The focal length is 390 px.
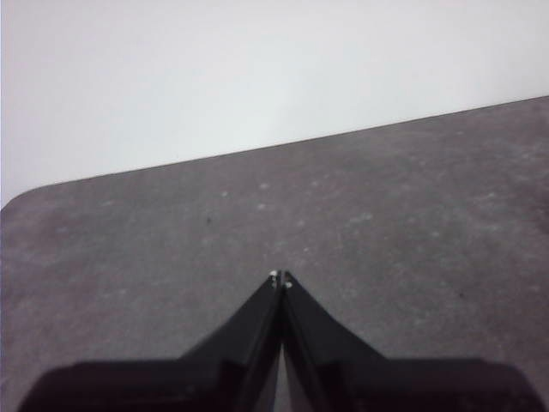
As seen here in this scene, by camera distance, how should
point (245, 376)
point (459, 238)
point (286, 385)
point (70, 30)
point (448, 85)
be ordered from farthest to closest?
point (448, 85) → point (70, 30) → point (459, 238) → point (286, 385) → point (245, 376)

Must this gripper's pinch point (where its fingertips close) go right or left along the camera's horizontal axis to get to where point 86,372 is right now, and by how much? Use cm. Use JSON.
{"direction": "left", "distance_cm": 2.9}

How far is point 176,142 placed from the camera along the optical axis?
2.501 feet

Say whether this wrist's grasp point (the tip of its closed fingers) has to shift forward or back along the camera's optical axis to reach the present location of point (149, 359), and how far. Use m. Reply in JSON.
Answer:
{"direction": "forward", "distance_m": 0.209}

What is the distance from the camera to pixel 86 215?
60.5 centimetres

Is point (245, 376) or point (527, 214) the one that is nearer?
point (245, 376)

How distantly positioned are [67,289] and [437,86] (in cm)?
77.9

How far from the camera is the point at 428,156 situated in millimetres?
663

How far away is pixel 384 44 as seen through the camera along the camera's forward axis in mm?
765

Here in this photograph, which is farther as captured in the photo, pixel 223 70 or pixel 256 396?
pixel 223 70

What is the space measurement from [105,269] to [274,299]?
413 mm

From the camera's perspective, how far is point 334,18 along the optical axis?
720mm

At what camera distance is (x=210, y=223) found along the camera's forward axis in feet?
1.760

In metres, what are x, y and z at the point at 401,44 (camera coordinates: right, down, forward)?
(0.237, -0.320, 0.772)

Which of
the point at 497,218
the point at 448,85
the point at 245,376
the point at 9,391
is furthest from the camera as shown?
the point at 448,85

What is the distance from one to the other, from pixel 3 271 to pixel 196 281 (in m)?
0.262

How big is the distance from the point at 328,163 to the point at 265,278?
13.13 inches

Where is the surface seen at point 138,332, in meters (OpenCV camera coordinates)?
(-0.132, 0.117, 0.363)

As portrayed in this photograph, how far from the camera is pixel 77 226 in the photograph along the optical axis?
0.577 m

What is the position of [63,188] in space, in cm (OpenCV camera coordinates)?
(-40.4, -3.4, 72.8)

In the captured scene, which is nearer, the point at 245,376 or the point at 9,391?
the point at 245,376

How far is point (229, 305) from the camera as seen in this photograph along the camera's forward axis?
0.381m

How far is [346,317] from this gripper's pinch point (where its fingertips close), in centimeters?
24.4

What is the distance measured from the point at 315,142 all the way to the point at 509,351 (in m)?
0.566

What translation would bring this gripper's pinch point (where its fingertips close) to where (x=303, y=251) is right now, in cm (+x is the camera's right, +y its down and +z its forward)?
(2.5, 2.3, 32.8)

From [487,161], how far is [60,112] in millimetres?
727

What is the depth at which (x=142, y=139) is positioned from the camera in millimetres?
745
